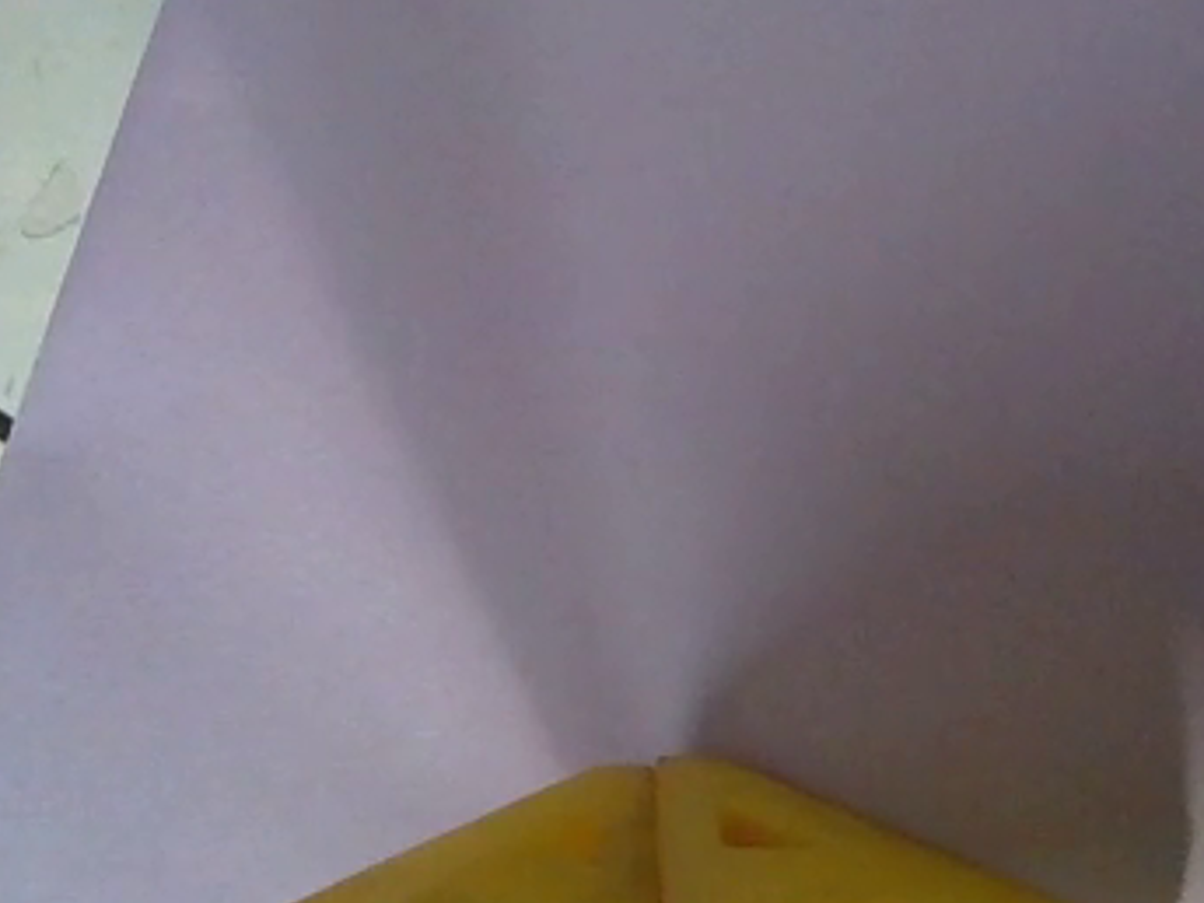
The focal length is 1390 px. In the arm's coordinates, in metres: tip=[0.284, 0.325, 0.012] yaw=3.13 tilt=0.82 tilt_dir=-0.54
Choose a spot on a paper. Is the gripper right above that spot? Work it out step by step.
Paper: pixel (943, 92)
Where the gripper would land: (690, 825)
Gap right in the picture: about 0.020 m
Gap up in the picture: about 0.048 m
Picture right, in the arm's axes = (cos(yaw), sin(yaw)) = (cos(3.13), sin(3.13)) = (-1.000, 0.012)
Picture up, in the arm's axes = (-sin(yaw), cos(yaw)) = (-0.012, -1.000)
Move = gap right * picture right + gap up * picture up = 0.020 * (-1.000, 0.012) + 0.048 * (-0.012, -1.000) = (-0.021, -0.048) m
Target = tip + move = (0.284, 0.325) + (-0.021, -0.048) = (0.263, 0.277) m
Distance to move = sqrt((-0.021)^2 + (-0.048)^2) = 0.052 m
Lined up (within 0.02 m)? 0.052 >= 0.02, so no
